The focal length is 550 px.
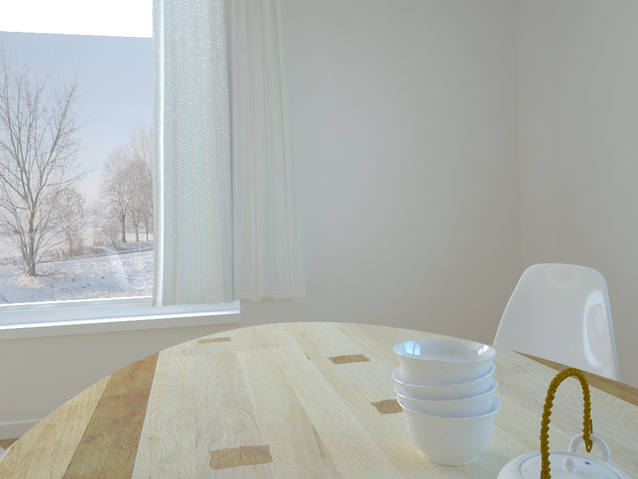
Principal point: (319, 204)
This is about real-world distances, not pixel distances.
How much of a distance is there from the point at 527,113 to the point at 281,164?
1.50 metres

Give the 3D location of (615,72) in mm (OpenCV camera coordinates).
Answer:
(1383, -617, 2569)

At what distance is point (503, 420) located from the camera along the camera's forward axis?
95 cm

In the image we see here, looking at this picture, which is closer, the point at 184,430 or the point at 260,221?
the point at 184,430

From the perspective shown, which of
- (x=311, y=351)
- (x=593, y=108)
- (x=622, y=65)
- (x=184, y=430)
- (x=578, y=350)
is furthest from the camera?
(x=593, y=108)

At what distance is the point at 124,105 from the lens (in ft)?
9.58

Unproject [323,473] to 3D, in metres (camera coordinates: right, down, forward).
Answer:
(0.01, 0.38, 0.78)

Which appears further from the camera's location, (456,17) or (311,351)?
(456,17)

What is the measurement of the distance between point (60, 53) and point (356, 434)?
2659 mm

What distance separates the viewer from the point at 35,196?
2.82m

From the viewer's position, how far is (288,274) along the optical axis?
2943 millimetres

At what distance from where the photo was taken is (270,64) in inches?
116

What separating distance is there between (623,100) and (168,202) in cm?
222

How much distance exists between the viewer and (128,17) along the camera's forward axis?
2.93 metres

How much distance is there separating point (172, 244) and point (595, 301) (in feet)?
6.43

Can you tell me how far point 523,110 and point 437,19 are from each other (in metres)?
0.75

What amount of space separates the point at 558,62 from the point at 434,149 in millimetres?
798

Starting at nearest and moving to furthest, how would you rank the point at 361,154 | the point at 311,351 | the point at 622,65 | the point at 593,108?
the point at 311,351 → the point at 622,65 → the point at 593,108 → the point at 361,154

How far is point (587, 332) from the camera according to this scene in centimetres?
163

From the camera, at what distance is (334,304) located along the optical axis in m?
3.07

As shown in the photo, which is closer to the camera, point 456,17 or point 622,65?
point 622,65

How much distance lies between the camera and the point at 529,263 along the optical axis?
10.7 ft

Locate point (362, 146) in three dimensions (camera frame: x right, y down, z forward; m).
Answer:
(0.25, -0.33, 3.12)
